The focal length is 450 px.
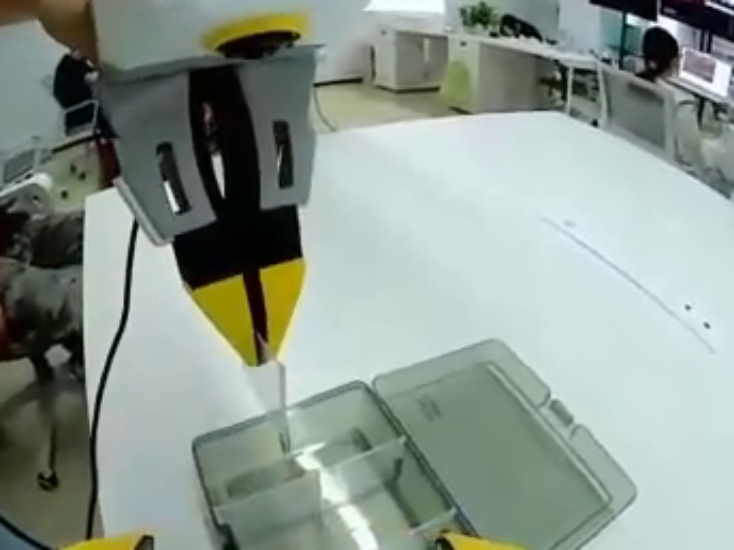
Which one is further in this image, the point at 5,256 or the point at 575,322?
the point at 5,256

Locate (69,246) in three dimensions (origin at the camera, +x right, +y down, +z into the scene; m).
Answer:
(-0.747, -0.097, 0.967)

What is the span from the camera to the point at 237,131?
0.16m

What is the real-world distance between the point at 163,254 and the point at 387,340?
0.30m

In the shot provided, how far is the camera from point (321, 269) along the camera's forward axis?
18.49 inches

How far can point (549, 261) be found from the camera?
49.8 centimetres

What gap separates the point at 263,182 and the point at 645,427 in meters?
0.34

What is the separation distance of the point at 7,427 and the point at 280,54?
1558 mm

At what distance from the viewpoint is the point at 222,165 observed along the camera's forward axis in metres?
0.17

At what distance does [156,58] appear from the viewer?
107 millimetres

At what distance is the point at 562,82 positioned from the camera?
12.603ft

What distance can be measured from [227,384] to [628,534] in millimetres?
323

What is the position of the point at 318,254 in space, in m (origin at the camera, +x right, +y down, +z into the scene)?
(-0.052, -0.022, 0.494)

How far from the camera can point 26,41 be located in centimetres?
273.8

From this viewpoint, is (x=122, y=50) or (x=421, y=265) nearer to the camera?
(x=122, y=50)

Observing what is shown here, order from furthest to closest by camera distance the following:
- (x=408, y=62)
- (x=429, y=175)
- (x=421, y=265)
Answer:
(x=408, y=62), (x=429, y=175), (x=421, y=265)

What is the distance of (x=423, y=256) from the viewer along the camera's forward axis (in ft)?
1.62

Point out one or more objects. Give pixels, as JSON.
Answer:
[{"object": "clear compartment box", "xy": [342, 536]}]
